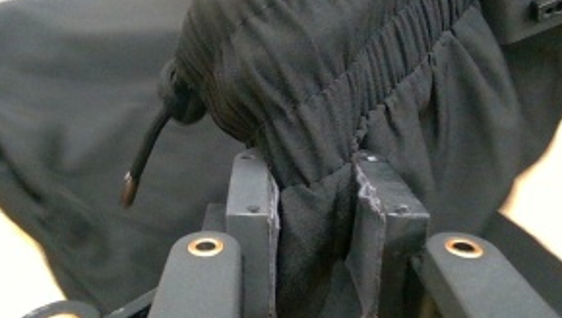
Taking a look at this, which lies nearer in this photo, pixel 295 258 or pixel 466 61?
pixel 295 258

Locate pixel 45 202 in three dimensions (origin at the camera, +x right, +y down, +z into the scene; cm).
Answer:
(-12.1, 2.2, 21.0)

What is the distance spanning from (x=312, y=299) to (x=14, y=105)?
0.732 feet

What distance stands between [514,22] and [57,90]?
0.806ft

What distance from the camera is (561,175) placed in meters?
0.32

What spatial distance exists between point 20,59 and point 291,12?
0.777 feet

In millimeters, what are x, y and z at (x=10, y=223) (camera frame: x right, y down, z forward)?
(-135, 32, 203)

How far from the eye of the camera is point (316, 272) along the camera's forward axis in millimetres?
103

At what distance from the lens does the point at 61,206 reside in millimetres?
210

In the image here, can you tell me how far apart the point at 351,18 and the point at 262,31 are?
22mm

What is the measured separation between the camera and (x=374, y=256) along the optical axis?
81mm

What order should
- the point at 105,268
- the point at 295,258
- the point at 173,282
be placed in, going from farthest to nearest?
the point at 105,268 > the point at 295,258 > the point at 173,282

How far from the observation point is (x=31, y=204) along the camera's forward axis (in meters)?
0.21

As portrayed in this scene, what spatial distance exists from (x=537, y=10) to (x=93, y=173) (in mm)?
219

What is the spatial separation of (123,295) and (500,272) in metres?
0.17

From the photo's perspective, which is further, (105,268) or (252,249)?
(105,268)

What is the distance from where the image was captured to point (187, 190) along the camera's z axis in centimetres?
23.3

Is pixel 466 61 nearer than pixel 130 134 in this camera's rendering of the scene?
Yes

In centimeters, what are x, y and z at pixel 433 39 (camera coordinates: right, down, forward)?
(5.4, -4.2, 15.3)

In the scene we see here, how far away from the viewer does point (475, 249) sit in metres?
0.07

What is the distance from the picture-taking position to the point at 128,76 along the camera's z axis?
0.27 meters

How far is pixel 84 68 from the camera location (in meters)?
0.27

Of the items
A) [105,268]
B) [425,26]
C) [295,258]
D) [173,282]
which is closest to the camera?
[173,282]
